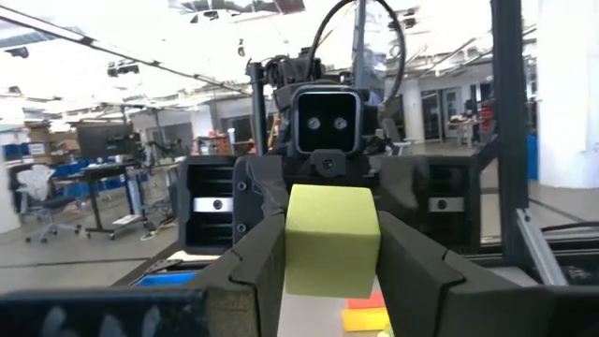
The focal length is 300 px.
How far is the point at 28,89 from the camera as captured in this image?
465.6 centimetres

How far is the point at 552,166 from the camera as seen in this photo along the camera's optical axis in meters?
3.637

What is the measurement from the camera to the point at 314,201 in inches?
4.08

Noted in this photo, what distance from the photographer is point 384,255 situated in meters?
0.090

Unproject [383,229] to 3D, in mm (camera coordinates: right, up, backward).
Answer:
(25, -18, -92)

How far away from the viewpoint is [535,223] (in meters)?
0.505

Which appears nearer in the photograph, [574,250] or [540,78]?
[574,250]

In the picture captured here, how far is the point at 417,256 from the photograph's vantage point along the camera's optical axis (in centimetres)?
7.2

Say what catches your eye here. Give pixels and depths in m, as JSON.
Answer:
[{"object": "light green block", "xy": [330, 238], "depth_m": 0.092}]

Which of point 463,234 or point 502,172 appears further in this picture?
point 502,172

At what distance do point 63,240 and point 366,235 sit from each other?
5.559 meters

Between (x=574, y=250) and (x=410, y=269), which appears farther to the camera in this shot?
(x=574, y=250)

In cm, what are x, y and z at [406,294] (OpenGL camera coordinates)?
(2.6, -3.1, -7.6)

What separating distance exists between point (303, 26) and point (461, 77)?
2.756 meters

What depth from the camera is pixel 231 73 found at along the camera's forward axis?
17.362 feet

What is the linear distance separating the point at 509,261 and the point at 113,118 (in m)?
5.867

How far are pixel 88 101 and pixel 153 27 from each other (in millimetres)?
1955

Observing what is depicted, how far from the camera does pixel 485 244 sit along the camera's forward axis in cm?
58.4
